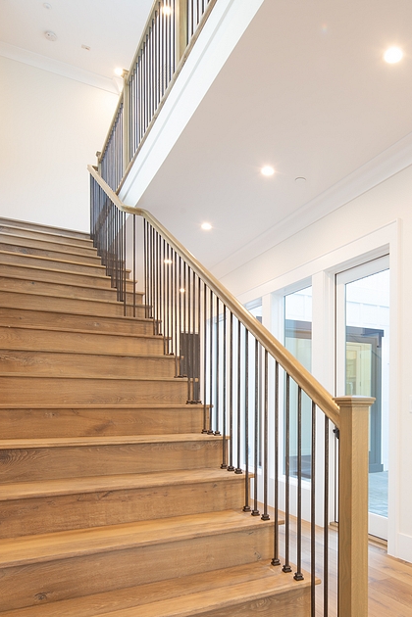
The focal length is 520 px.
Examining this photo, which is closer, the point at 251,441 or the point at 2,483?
the point at 2,483

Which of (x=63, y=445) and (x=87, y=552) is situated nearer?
(x=87, y=552)

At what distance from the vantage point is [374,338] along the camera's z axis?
4131 mm

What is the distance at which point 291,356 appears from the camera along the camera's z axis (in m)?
2.20

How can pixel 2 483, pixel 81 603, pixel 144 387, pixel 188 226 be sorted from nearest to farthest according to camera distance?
pixel 81 603
pixel 2 483
pixel 144 387
pixel 188 226

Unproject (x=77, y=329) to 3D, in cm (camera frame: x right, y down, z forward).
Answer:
(-87, 14, 349)

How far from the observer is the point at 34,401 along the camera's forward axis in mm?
2715

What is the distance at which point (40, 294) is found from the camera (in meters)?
3.77

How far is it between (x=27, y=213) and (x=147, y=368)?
4.14 m

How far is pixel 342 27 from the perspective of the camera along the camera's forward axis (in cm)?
236

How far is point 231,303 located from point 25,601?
4.93 feet

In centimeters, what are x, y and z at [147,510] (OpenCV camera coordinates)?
(-26, 87, 230)

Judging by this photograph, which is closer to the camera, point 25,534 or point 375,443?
point 25,534

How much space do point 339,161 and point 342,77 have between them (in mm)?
1031

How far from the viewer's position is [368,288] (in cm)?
419

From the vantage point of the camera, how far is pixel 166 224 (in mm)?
5137

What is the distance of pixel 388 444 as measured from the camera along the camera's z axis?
3.61 metres

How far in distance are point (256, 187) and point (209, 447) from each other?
2.28 m

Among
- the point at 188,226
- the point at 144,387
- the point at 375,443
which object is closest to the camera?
the point at 144,387

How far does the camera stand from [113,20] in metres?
6.07

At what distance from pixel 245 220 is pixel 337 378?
65.8 inches

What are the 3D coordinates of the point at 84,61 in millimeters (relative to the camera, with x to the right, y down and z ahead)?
(-1663, -3403, 6866)

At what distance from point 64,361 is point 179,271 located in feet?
3.29
